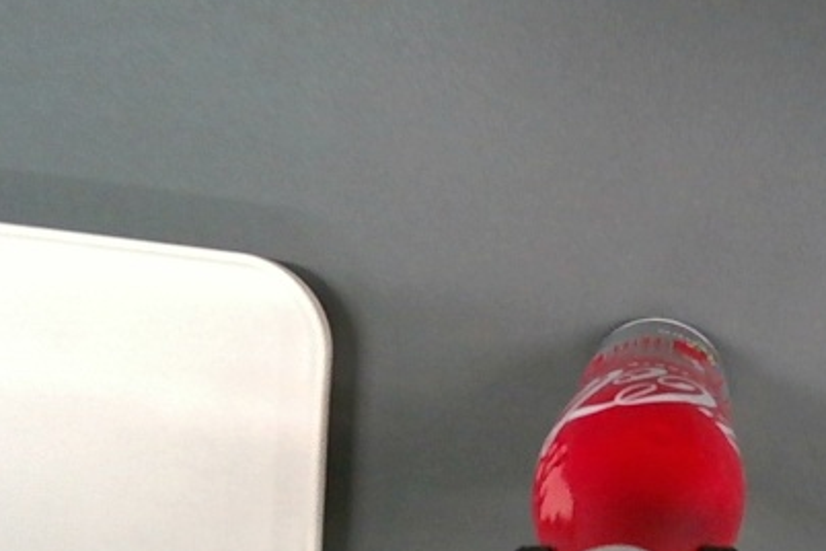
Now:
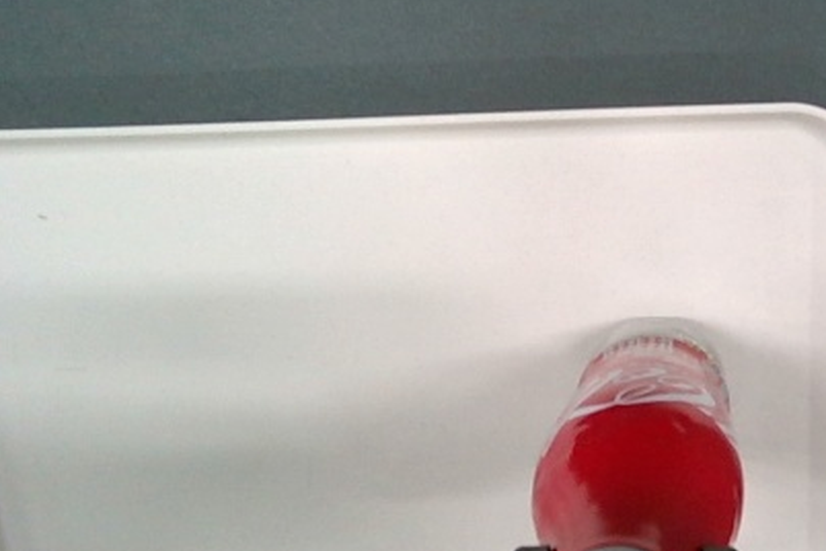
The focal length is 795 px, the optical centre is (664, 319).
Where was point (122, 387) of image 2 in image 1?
out of view
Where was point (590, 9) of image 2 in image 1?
[64, 140]
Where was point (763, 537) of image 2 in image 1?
out of view
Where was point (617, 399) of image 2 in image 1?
moved
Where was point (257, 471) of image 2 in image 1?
out of view
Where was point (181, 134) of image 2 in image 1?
out of view
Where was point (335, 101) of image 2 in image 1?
out of view
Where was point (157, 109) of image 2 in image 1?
out of view
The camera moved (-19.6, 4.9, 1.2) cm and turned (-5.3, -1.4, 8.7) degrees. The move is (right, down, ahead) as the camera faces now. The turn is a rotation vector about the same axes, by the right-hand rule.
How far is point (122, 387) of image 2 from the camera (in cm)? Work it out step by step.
Match in image 1: out of view, so can't triangulate
Depth by eye ≈ 30.7 cm
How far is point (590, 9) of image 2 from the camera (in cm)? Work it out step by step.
Match in image 1: (64, 140)
Lens distortion: too large to triangulate
Depth by eye ≈ 27.3 cm
